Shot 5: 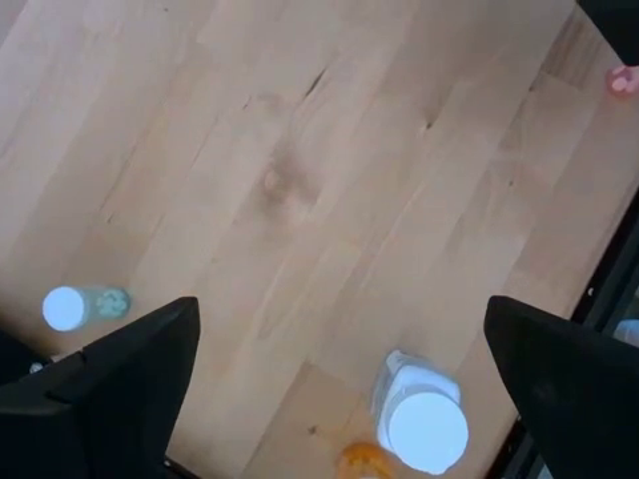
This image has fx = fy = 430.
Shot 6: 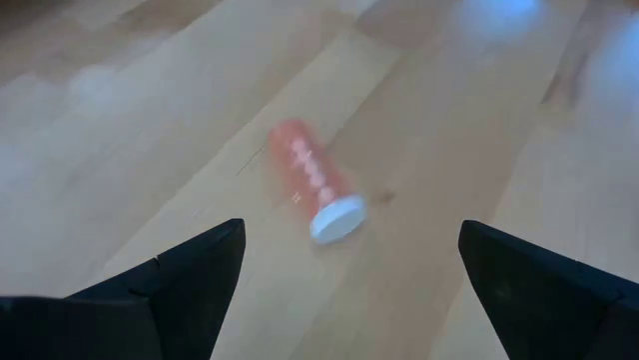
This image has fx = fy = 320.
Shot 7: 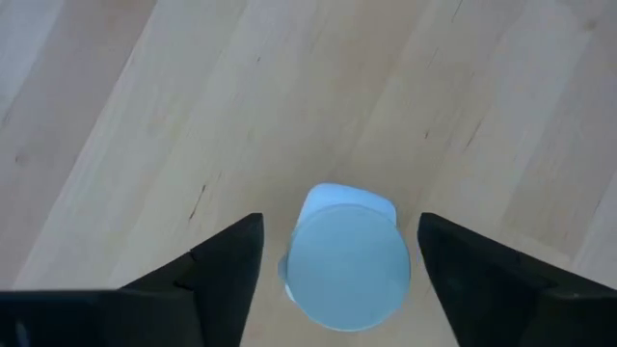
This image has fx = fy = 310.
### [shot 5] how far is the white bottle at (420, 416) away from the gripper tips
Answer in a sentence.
The separation between the fingertips and the white bottle at (420, 416) measures 13.4 centimeters.

